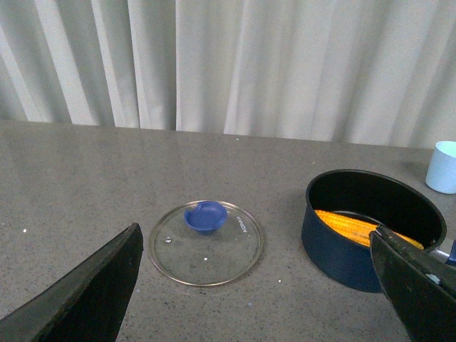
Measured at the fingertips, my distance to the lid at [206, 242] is 33 centimeters.
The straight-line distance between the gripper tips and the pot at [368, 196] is 41 centimeters.
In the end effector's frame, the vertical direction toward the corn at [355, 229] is down.
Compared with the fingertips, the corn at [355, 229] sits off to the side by 17 centimeters right.
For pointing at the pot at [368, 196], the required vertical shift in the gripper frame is down.
